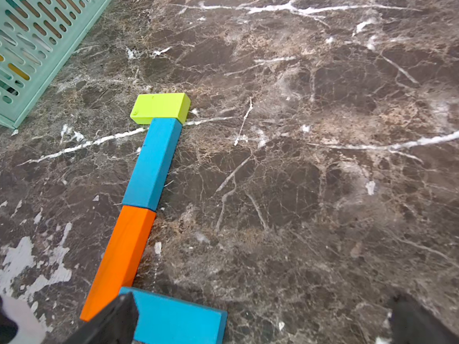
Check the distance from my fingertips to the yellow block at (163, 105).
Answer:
About 242 millimeters from the yellow block at (163, 105).
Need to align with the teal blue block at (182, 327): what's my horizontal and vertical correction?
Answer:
58 millimeters to the left and 97 millimeters down to line up with the teal blue block at (182, 327).
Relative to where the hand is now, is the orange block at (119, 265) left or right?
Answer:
Going by the photo, left.
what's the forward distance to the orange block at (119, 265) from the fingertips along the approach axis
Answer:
Something like 97 millimeters.
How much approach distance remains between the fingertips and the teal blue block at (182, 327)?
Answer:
Still 56 millimeters.
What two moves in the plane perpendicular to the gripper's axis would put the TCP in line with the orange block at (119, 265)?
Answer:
To center the orange block at (119, 265) on the tool axis, the gripper moves 120 millimeters to the left and 85 millimeters down.
